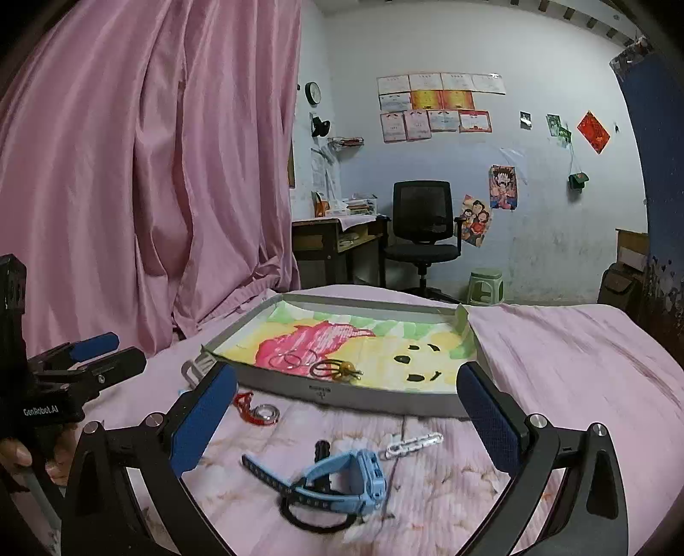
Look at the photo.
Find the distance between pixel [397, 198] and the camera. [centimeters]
189 centimetres
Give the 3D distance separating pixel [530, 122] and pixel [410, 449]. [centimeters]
249 centimetres
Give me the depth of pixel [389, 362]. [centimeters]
34 centimetres
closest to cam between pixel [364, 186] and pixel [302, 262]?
pixel [302, 262]
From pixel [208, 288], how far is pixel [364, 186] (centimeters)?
170 centimetres
